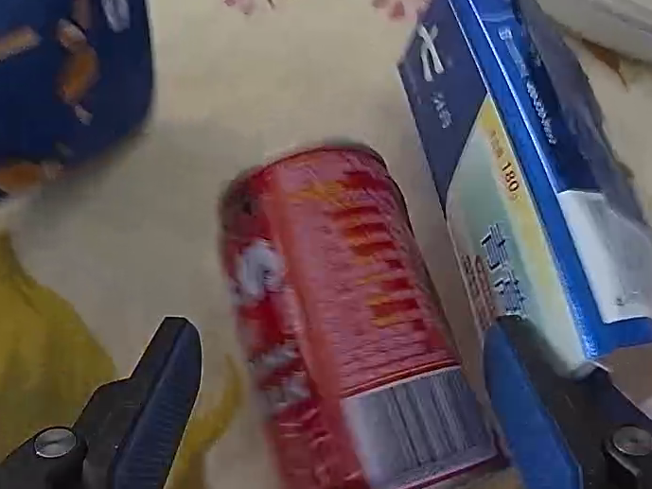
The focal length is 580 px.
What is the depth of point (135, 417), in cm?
8.2
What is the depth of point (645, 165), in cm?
20.3
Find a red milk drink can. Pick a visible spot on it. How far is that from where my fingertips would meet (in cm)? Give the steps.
Where the fingertips would meet: at (348, 340), depth ≈ 12.9 cm
Red milk drink can: at (374, 416), depth ≈ 10.4 cm
Ahead = object depth - fingertip depth = 10.4 - 12.9 = -2.5 cm
Right of the fingertips ≈ 0.5 cm
Down from the fingertips ≈ 0.8 cm
Distance = √(ahead² + right² + down²) = √((-2.5)² + 0.5² + 0.8²) = 2.7 cm
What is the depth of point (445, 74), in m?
0.151
